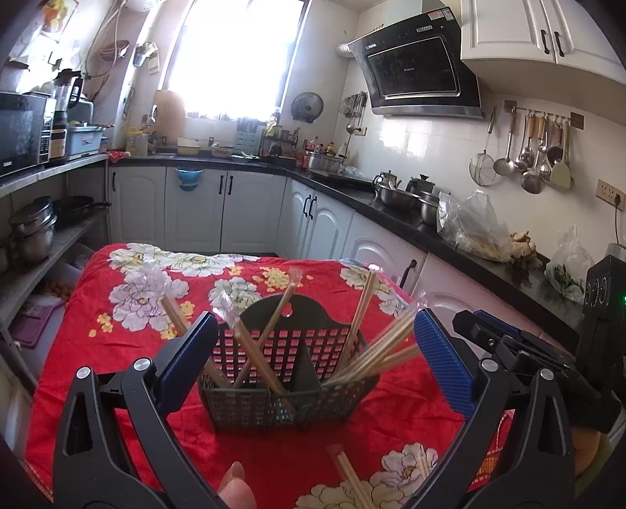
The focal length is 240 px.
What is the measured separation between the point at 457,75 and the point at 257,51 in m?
1.75

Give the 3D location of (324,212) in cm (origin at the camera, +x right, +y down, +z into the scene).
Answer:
(5.9, -18.0, 115.7)

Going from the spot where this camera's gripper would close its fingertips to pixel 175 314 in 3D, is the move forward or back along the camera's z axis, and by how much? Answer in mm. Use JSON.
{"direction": "forward", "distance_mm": 28}

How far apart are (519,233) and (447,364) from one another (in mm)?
769

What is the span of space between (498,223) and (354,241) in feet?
1.79

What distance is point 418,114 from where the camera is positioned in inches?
48.21

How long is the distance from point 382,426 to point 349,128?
2067mm

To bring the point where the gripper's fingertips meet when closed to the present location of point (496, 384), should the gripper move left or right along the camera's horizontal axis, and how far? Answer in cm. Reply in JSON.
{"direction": "right", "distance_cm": 6.0}

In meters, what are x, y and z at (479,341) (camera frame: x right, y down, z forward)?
(0.115, 0.063, 0.129)

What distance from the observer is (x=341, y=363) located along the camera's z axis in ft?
0.88

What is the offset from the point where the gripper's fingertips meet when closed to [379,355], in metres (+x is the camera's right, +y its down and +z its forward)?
(0.065, 0.067, 0.082)

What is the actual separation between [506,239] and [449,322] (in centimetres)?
30.0

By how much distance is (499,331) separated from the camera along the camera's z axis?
0.12m

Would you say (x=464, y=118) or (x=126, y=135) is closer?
(x=464, y=118)

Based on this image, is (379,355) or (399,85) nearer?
(379,355)

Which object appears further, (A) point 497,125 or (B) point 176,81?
(B) point 176,81

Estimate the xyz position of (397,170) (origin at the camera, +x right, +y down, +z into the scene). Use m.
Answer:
(0.546, -0.509, 1.435)

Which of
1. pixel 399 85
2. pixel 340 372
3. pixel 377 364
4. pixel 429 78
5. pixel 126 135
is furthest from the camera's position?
pixel 126 135

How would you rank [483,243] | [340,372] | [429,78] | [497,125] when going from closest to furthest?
[340,372] < [483,243] < [497,125] < [429,78]

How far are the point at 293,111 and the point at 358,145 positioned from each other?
0.67 metres

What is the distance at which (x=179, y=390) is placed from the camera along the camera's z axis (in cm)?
6.7

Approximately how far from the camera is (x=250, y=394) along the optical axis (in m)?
0.18

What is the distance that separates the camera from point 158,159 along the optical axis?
1198 mm

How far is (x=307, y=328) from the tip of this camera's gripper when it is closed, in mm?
136

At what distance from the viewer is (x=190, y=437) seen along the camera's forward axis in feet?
0.60

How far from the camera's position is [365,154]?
68.24 inches

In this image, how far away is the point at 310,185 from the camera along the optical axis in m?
1.29
